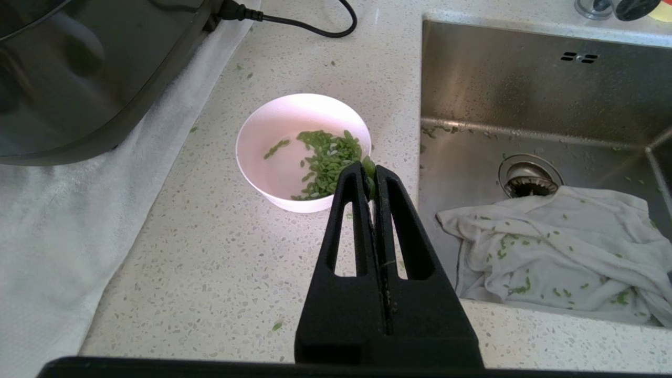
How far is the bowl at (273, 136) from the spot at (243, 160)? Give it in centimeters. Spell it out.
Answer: five centimetres
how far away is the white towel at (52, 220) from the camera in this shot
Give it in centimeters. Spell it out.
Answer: thirty centimetres
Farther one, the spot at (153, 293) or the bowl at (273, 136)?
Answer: the bowl at (273, 136)
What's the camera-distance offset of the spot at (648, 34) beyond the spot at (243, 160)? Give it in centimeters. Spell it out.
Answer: eighteen centimetres
